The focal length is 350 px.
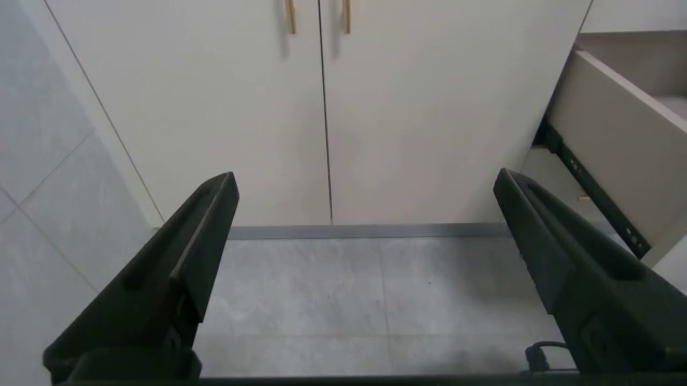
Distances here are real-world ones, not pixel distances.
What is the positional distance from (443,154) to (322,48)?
0.32 meters

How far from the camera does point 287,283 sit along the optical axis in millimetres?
873

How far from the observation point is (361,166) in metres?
0.72

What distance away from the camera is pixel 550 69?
578mm

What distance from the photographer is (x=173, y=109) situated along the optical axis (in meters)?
0.63

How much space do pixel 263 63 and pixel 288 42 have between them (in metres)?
0.06

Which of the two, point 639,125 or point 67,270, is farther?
point 67,270

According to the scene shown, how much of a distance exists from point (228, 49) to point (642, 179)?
62.2cm

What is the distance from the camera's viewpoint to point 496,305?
2.673 feet

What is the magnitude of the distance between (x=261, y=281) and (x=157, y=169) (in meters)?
0.36

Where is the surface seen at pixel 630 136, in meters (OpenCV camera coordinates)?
(0.397, -0.084, 0.469)

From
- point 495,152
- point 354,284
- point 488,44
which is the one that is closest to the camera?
point 488,44

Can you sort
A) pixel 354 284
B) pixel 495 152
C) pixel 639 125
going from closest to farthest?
pixel 639 125
pixel 495 152
pixel 354 284

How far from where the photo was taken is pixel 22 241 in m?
0.51

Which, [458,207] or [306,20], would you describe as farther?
[458,207]

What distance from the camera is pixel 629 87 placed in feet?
1.56

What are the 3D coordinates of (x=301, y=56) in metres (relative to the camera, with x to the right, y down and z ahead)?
(-0.064, -0.228, 0.560)

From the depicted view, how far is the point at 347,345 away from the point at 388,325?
103mm

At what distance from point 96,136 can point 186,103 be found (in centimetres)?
20.0

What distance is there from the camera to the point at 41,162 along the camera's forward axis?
53.9 centimetres

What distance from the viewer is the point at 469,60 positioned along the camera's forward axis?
1.854 feet

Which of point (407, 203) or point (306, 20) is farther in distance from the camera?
point (407, 203)

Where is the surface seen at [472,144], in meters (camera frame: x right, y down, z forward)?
(0.259, -0.105, 0.684)
